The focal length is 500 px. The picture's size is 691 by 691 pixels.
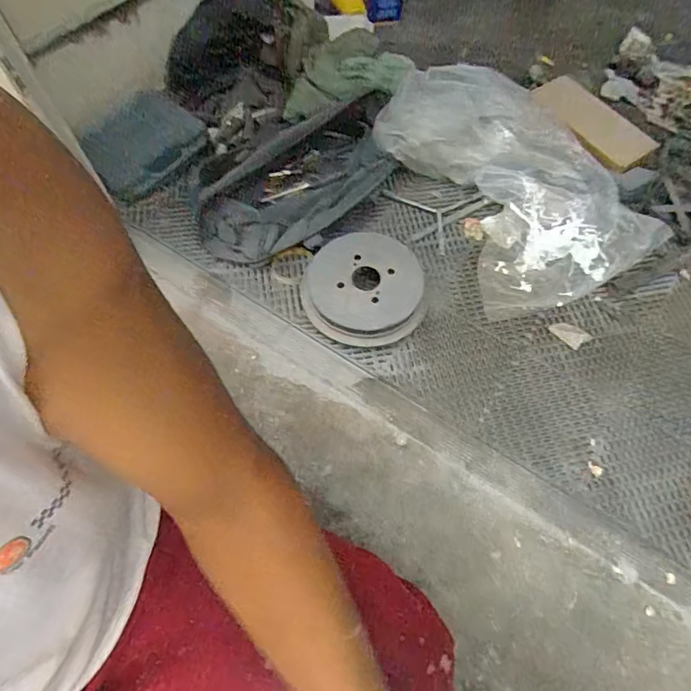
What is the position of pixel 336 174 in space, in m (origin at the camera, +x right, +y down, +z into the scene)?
(-0.018, -0.369, 1.068)

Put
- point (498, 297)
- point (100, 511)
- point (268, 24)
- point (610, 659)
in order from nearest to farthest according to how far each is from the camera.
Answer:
point (100, 511)
point (610, 659)
point (498, 297)
point (268, 24)

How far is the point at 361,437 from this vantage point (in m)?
0.885

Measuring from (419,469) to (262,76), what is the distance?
0.974 metres

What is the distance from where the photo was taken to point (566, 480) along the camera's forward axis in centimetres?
82.5

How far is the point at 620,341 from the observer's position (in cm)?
93.7

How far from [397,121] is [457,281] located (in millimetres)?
366

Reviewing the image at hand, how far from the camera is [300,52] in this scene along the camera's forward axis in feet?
3.610

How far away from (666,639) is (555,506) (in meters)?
0.238

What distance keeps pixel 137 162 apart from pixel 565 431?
98.6cm

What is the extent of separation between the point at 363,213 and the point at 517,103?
389 mm

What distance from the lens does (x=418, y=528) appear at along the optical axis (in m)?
0.826

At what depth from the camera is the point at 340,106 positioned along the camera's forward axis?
1.073m

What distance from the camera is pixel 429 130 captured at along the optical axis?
1010 millimetres

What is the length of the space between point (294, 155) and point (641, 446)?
0.902m

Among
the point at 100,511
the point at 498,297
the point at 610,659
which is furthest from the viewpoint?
the point at 498,297

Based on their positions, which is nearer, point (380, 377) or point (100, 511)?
point (100, 511)

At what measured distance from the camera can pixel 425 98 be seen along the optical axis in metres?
1.038

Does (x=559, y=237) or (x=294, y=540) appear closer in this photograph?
(x=294, y=540)

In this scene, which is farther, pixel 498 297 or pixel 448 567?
pixel 498 297

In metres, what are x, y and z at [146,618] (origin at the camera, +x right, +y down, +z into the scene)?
(-0.181, 0.250, 0.466)

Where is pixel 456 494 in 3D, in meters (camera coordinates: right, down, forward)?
(0.188, 0.251, 0.829)

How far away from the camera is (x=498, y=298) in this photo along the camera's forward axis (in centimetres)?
97.8
